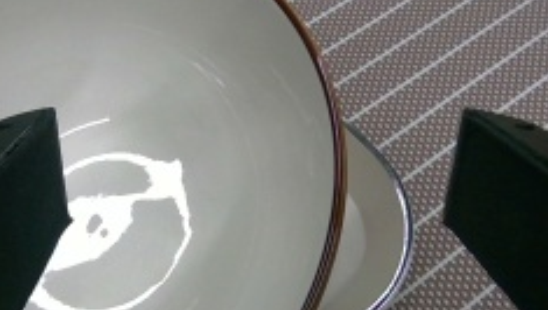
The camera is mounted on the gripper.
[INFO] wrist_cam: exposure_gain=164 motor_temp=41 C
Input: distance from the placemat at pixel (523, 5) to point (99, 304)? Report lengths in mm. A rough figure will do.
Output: My estimate is 176 mm.
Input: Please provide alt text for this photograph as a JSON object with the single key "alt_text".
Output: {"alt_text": "A large pale dish with a brown rim overlaps a smaller dish with a blue rim on a striped, woven-looking surface, with dark gripper fingers at either side."}
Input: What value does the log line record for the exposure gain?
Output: The recorded exposure gain is 164.
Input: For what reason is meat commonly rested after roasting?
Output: Meat is commonly rested after roasting so that it retains more of its juices when it is carved.
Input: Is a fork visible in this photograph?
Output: No, there is no fork visible in this photograph.
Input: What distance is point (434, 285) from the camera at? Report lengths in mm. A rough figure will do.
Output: Its depth is about 148 mm.
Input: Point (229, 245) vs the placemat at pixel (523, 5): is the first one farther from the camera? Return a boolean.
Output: false
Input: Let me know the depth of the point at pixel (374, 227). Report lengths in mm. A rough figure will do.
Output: Approximately 145 mm.
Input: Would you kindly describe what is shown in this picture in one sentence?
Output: The picture shows a close view of a glossy, light-coloured dish with a brown rim, partly covering a smaller dish with a blue rim, on a patterned surface with pale stripes, between two black gripper fingers.
